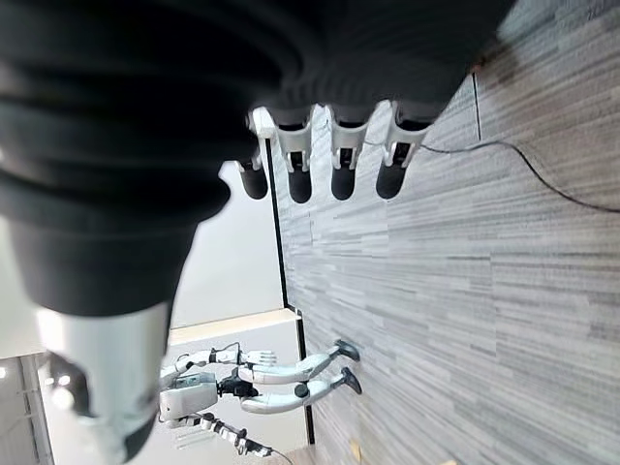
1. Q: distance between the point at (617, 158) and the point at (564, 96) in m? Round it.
0.14
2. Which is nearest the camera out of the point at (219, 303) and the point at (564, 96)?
point at (564, 96)
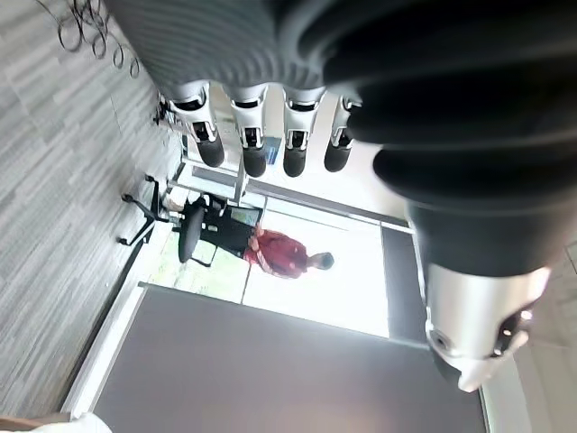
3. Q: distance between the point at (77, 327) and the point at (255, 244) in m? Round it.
1.04
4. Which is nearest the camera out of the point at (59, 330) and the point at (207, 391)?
point at (59, 330)
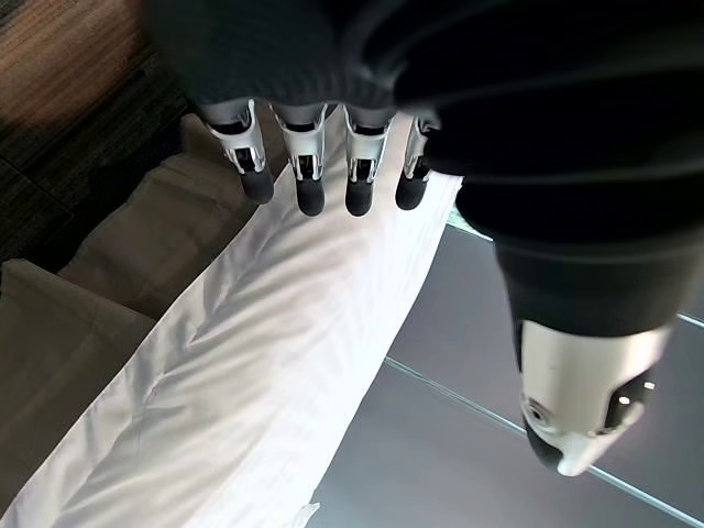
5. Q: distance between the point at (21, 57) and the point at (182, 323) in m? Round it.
0.41
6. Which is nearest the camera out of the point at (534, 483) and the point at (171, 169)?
point at (171, 169)
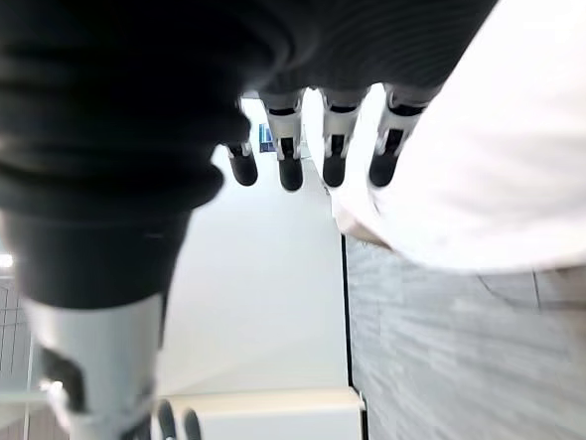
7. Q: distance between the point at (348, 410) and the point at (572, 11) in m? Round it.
2.16
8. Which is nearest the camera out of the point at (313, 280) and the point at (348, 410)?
point at (348, 410)
